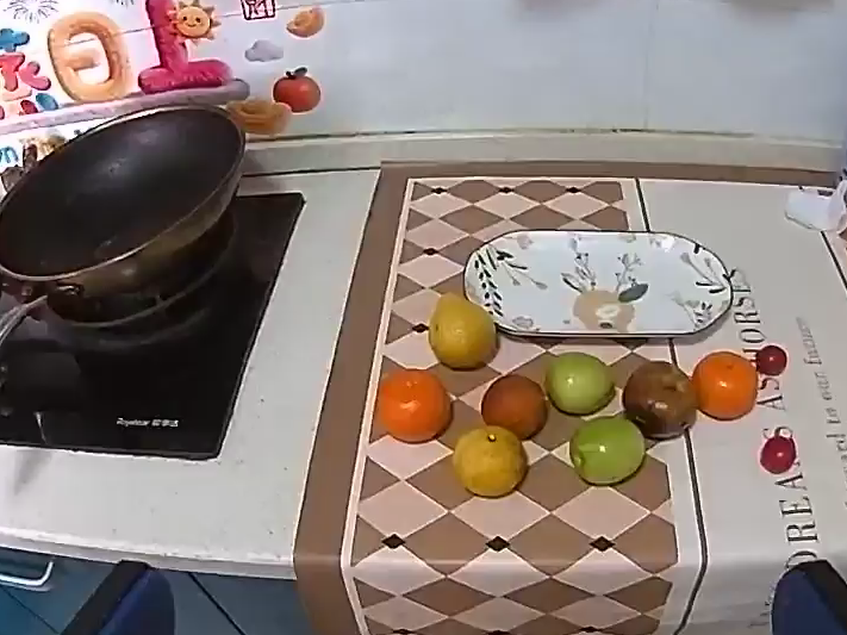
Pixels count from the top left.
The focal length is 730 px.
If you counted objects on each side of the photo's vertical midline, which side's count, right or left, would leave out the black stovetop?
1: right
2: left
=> 1
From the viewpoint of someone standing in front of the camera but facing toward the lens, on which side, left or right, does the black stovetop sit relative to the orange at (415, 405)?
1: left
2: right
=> 2
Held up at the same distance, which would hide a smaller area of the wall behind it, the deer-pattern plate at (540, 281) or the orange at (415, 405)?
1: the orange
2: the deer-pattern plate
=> 1
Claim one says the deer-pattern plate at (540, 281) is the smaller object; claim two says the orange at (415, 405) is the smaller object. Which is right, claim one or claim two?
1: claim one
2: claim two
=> 2
